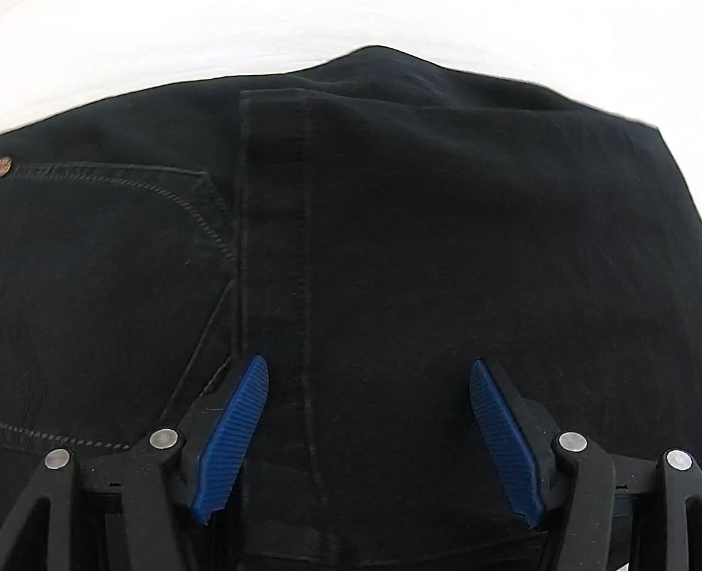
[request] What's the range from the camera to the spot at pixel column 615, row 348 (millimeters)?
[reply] 150 mm
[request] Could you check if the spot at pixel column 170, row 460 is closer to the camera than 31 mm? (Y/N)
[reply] N
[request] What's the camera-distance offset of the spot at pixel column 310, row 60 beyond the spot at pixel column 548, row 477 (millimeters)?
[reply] 198 mm
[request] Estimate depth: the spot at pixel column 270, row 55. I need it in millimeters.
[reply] 271 mm
